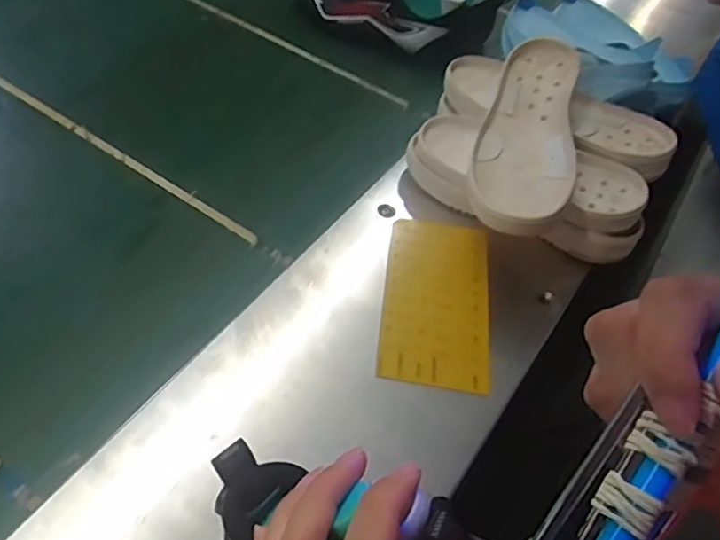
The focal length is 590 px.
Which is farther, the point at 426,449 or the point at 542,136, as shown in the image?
the point at 542,136

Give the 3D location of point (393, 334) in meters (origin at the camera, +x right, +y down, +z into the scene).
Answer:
(0.029, 0.058, 0.528)

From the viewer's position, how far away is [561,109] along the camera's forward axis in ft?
2.062

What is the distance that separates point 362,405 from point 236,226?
24.6 centimetres

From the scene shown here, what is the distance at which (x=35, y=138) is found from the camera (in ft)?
2.182

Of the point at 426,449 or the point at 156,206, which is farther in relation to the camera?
the point at 156,206

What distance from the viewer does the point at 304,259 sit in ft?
1.897

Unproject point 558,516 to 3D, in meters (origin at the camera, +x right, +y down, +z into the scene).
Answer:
(0.062, 0.077, 0.185)

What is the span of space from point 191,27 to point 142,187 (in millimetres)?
309

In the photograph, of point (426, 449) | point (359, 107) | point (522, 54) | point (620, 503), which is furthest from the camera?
point (359, 107)

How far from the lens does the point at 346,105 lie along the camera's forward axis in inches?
30.92

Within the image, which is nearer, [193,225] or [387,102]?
[193,225]

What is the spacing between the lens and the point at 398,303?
548 mm

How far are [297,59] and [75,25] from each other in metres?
0.306

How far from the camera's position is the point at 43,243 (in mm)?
599

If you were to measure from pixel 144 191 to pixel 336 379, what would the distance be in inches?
12.30

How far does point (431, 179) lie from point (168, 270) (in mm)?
288

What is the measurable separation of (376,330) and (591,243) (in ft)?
0.760

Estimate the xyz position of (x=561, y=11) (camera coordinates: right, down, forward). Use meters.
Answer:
(0.271, -0.347, 0.856)

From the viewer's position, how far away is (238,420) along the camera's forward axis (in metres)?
0.456

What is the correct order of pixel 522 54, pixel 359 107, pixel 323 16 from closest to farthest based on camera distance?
pixel 522 54
pixel 359 107
pixel 323 16

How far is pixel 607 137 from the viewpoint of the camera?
0.642m

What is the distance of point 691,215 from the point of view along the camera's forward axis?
74.3cm
